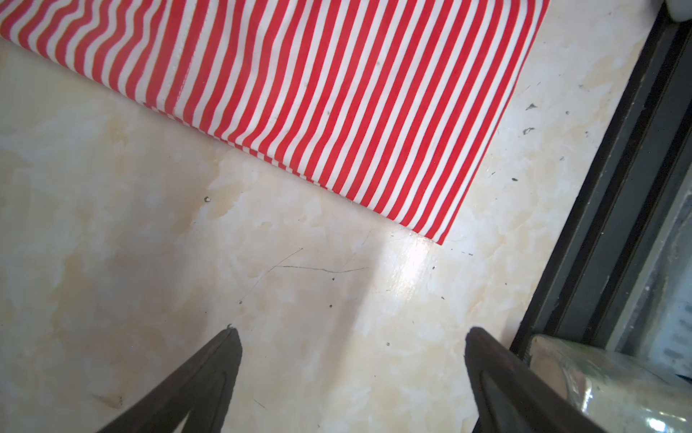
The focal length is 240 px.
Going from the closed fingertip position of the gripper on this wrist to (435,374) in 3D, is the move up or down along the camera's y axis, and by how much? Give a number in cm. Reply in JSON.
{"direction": "down", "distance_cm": 5.9}

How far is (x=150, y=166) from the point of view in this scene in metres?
0.150

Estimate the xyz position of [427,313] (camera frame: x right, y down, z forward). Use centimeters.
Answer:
(5.5, 6.7, 16.8)

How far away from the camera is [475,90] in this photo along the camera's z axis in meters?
0.154

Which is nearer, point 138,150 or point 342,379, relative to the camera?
point 138,150

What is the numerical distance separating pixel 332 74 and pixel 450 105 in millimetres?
77

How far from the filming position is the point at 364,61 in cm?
15.0

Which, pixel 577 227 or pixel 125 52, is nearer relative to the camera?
pixel 125 52

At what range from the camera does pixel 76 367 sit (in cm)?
15.9

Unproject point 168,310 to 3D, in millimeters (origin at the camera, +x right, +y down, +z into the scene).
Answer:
(-118, 62, 158)

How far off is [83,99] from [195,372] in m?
0.173

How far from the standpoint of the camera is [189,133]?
150mm

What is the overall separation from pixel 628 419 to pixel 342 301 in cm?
16.3

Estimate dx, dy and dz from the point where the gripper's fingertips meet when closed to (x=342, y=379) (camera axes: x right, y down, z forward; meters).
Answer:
(-0.003, 0.060, 0.075)

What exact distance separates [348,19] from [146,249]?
0.184 meters

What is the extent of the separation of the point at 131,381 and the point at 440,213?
23.2 centimetres

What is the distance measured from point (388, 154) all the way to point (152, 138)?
0.481ft

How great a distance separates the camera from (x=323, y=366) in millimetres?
167

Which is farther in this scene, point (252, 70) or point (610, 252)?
point (610, 252)

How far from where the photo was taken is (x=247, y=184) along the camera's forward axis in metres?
0.154

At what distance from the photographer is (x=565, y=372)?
0.143 meters

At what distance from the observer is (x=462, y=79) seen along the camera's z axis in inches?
6.03

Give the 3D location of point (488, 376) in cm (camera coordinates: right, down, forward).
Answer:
(4.7, 5.2, 8.1)

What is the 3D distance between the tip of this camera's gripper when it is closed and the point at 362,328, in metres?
0.077

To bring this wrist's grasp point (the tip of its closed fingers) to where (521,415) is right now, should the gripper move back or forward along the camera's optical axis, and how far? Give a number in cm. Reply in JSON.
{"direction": "back", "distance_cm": 2.8}
